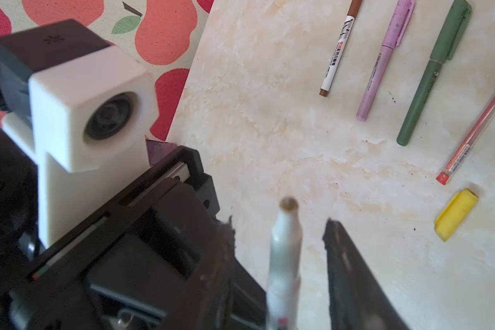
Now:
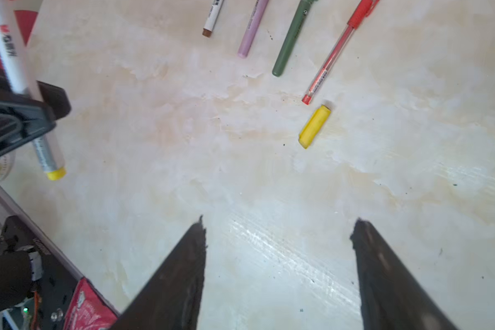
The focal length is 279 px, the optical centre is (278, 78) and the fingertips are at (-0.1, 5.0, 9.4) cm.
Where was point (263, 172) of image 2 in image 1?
[388, 257]
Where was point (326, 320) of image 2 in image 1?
out of view
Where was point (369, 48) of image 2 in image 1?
out of view
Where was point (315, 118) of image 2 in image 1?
[456, 204]
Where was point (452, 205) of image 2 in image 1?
out of view
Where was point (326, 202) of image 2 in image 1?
[477, 320]
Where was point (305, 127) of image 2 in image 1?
[443, 213]
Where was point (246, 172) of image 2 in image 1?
[368, 252]
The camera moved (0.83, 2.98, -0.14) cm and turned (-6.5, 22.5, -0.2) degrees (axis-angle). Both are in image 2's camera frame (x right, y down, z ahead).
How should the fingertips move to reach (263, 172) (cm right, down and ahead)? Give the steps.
Match in image 1: (388, 257)
Lens distortion: small, but non-square pixels can throw off triangulation
Depth by eye ≈ 28.8 cm
Right of the camera ≈ -1.6 cm
Down from the camera ≈ 9.1 cm
From the fingertips = (right, down, depth) − fingertips = (-1.6, 9.1, 28.8) − (-0.1, 5.0, 9.4) = (-1.5, 4.1, 19.4) cm
Would the fingertips close on that exact spot? no
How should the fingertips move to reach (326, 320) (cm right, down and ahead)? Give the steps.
Match in image 1: out of view, so can't triangulate
Depth by eye ≈ 23.9 cm
Right of the camera ≈ 4.1 cm
Down from the camera ≈ 19.5 cm
From the fingertips = (right, down, depth) − fingertips = (4.1, 19.5, 23.9) − (-0.1, 5.0, 9.4) = (4.2, 14.5, 14.5) cm
Would the fingertips close on that exact spot? no
